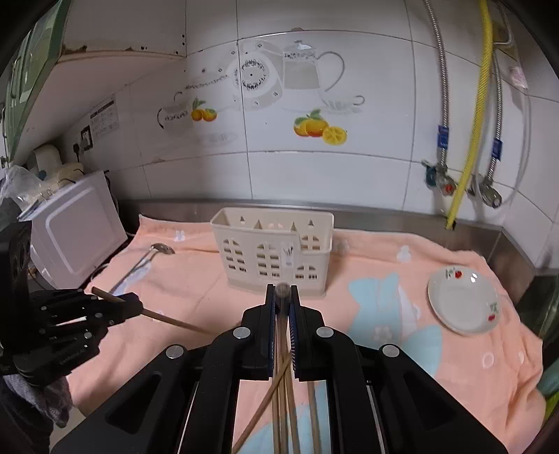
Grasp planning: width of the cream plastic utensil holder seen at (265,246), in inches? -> Around 5 in, I'd say.
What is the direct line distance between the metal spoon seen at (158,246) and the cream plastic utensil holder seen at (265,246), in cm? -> Just about 33 cm.
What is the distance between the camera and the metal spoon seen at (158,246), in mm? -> Approximately 487 mm.
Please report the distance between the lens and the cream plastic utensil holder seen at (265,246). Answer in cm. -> Around 33 cm.
